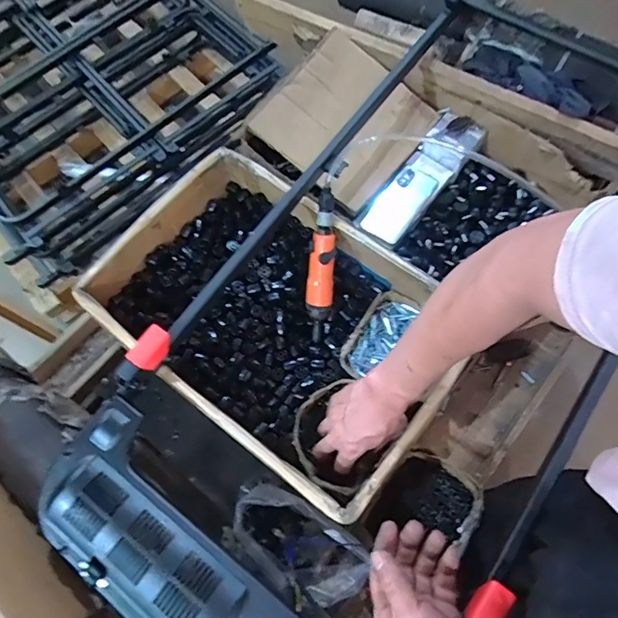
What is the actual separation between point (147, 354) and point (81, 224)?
1.130m

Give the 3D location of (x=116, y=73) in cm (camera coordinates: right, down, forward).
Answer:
(-75.0, -92.1, 184.4)

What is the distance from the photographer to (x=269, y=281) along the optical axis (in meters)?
0.824

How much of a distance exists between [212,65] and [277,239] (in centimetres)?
152.5

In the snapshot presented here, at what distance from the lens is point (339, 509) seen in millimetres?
585

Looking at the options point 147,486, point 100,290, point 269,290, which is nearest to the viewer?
point 147,486

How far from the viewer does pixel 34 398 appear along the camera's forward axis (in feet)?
2.147

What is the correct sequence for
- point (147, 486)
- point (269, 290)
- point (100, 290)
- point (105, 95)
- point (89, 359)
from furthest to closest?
point (105, 95) > point (89, 359) > point (269, 290) > point (100, 290) > point (147, 486)

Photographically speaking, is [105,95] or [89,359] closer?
[89,359]

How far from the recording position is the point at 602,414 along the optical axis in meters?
0.839

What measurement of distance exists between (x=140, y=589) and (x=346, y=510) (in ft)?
0.808

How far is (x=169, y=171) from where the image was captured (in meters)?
1.594

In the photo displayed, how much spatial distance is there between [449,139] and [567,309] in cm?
63.0

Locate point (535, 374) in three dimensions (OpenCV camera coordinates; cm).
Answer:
(40.8, 11.9, 85.2)

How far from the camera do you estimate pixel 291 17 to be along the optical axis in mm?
956

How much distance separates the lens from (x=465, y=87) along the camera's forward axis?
34.01 inches

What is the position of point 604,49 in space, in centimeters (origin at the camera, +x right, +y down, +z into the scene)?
(50.0, -44.0, 80.1)

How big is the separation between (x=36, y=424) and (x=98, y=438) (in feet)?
0.396

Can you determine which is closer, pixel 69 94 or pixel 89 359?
pixel 89 359

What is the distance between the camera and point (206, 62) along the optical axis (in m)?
2.009

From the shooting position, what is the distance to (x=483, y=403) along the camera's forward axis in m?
0.844

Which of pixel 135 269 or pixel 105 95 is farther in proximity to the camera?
pixel 105 95

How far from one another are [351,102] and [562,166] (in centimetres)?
38.7
